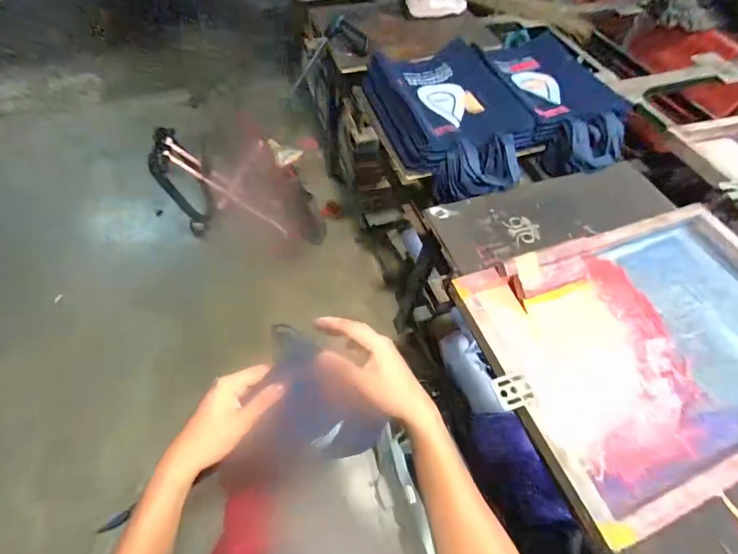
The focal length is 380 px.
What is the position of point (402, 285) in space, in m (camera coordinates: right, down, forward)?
(0.153, 0.035, 1.805)

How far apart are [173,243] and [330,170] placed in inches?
38.05

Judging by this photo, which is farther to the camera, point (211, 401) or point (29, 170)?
point (29, 170)

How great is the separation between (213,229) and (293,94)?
0.841 metres

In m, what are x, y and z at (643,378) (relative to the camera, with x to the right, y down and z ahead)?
(0.507, 0.186, 0.737)

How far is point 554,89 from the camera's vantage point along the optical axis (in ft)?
3.765

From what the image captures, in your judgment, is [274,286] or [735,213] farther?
[274,286]

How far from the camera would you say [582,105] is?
1.325 meters

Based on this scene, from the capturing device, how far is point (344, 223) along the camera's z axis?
181.7cm

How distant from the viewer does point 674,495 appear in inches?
24.03

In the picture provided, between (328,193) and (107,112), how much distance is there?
1.210m

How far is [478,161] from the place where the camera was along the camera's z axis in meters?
0.925

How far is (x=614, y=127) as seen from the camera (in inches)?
40.30

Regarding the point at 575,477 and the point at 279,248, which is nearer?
the point at 575,477

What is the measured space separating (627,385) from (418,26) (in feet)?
4.469

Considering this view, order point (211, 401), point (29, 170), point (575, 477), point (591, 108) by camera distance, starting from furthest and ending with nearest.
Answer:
point (29, 170), point (591, 108), point (575, 477), point (211, 401)

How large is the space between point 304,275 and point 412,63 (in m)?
1.162

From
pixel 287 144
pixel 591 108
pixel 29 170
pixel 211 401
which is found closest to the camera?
pixel 211 401

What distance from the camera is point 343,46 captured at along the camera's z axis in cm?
123.5

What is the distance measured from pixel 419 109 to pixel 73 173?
5.213ft

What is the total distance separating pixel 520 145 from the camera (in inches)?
39.31

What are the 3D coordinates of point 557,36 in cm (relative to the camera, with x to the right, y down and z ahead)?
(76.3, -98.4, 154.5)

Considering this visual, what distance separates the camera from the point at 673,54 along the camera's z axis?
2.079 meters
